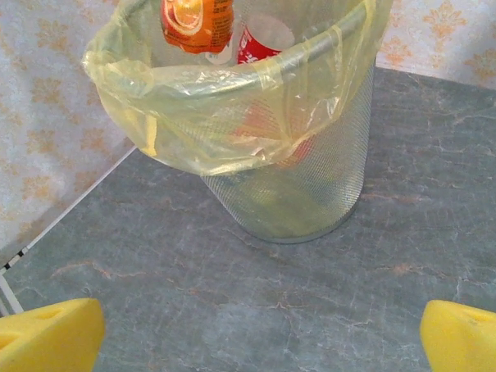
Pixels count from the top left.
Input: Estimate the sideways and vertical offset of the orange bottle near column 197, row 26 from the gripper's line of sight. I need it in inches.
Output: 2.1 left / 3.2 up
Input: How far ahead, along the approach direction, is the orange bottle near column 197, row 26 from the gripper fingers? I need it in inches. Digits only.
Output: 8.9
